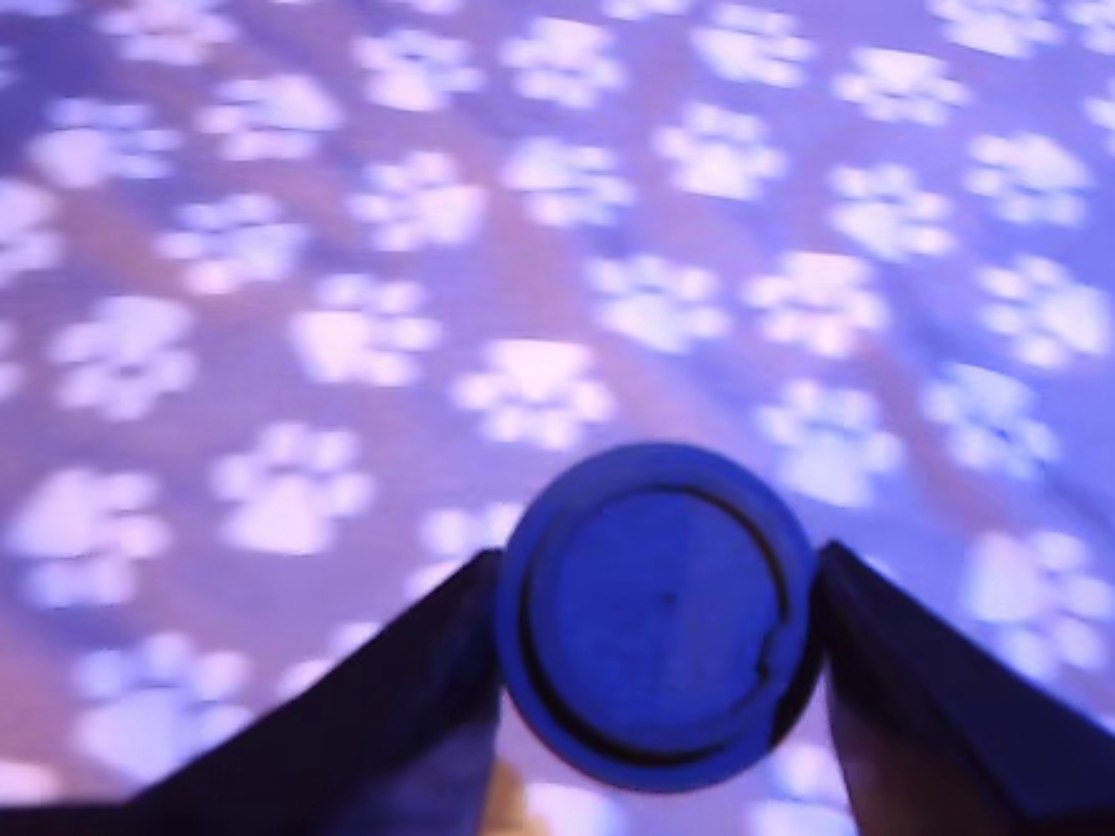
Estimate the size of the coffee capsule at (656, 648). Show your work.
True span ~ 3.6 cm
Edges: (656, 443), (656, 792)
Apparent span = 792 - 443 = 349 px
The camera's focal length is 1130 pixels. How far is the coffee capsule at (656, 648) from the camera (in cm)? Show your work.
Distance from the camera = focal length * true span / apparent span = 1130 * 3.6 / 349 = 11.7 cm
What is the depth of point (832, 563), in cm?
12.0
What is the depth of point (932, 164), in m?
0.315
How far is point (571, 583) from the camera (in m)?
0.118
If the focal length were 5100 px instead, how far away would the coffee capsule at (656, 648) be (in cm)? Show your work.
Distance from the camera = focal length * true span / apparent span = 5100 * 3.6 / 349 = 52.6 cm
